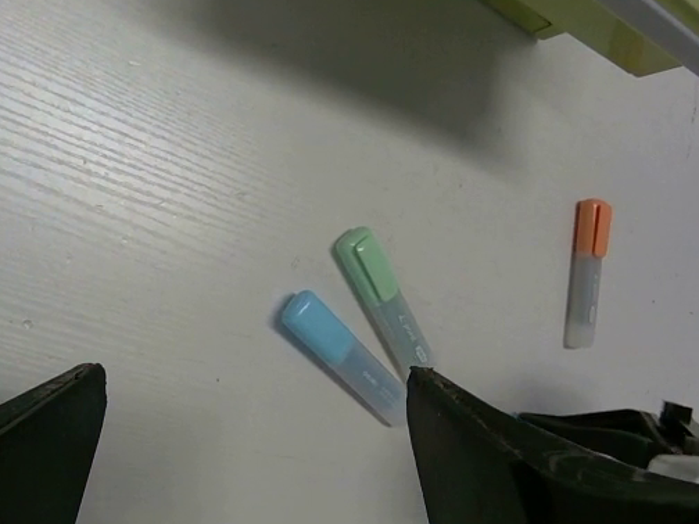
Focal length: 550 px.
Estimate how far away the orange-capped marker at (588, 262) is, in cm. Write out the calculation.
Real size ≈ 11.7 cm
Opposite edges: (579, 348), (595, 200)
Size in pixels = √((595 - 579)² + (348 - 200)²) = 149 px
Depth = focal length × real size / size in pixels = 550 × 11.7 / 149 = 43.2 cm
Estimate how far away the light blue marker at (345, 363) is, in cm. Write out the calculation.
Real size ≈ 2.2 cm
Opposite edges: (335, 373), (362, 347)
Size in pixels = √((362 - 335)² + (373 - 347)²) = 37 px
Depth = focal length × real size / size in pixels = 550 × 2.2 / 37 = 32.7 cm
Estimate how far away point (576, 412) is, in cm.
45.5
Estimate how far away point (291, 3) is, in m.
0.291
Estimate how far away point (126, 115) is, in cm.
25.6
